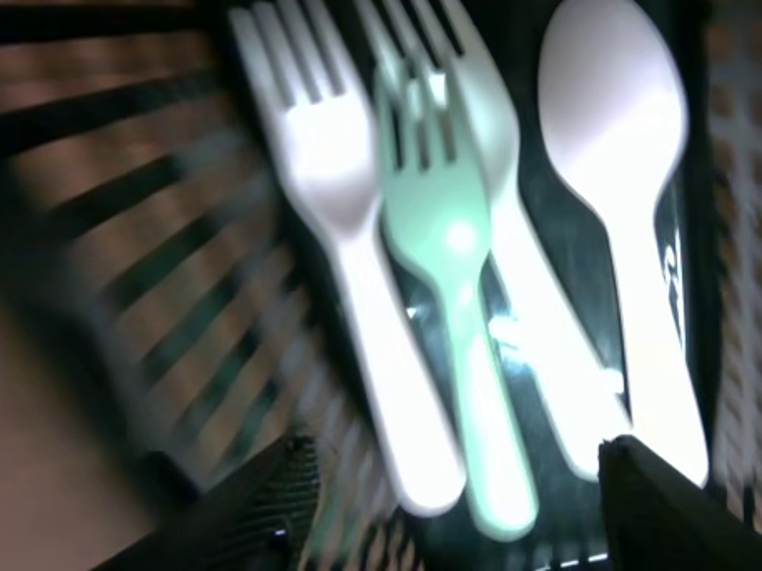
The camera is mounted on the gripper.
Operator: Q: lateral offset of the fork at (310,95) from the end effector's fingertips. Use centimeters.
Robot: That's 3.3cm to the left.
Operator: gripper pushed 10cm where it points... still short of the fork at (310,95)?
Robot: No.
